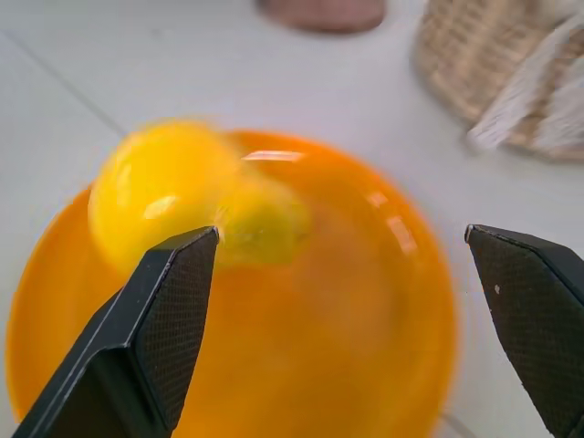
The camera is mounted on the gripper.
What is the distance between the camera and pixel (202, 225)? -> 13.6 cm
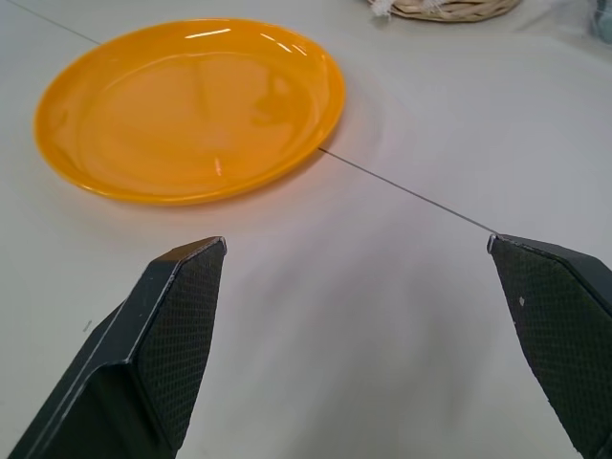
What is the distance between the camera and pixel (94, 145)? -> 23.9 cm
